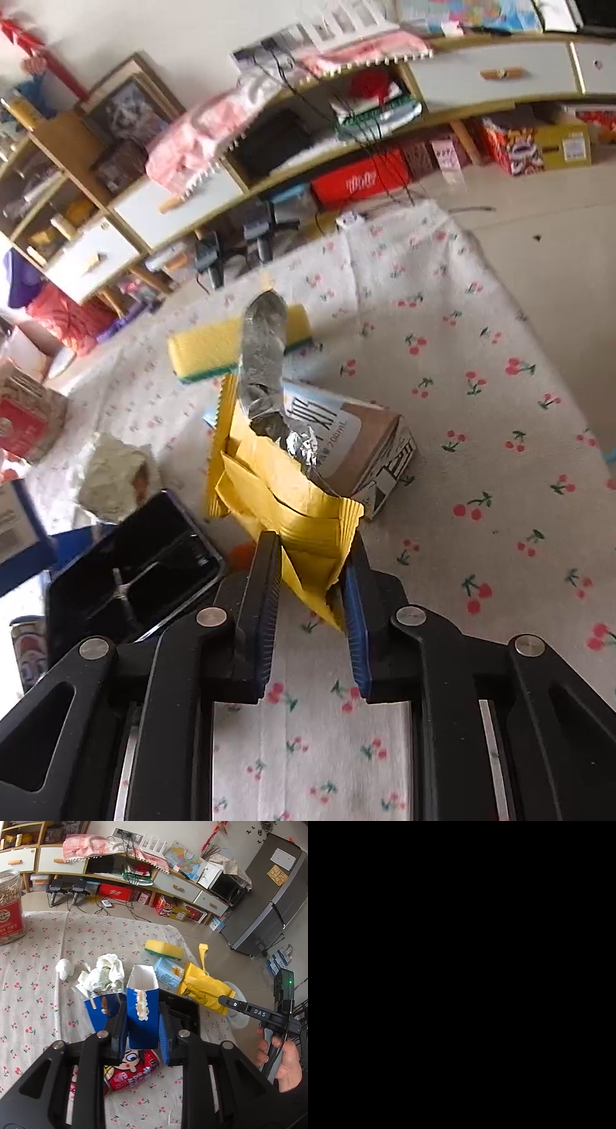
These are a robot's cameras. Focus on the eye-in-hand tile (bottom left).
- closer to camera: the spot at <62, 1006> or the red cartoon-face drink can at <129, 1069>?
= red cartoon-face drink can at <129, 1069>
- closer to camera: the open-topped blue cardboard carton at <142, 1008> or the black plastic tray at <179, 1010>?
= open-topped blue cardboard carton
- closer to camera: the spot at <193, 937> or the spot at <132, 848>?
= spot at <132, 848>
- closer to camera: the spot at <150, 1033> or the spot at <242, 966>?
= spot at <150, 1033>
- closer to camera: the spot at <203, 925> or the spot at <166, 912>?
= spot at <166, 912>
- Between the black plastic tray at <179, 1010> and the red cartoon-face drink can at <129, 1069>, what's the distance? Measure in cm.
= 14.2
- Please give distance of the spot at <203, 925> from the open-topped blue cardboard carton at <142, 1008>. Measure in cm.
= 170.6
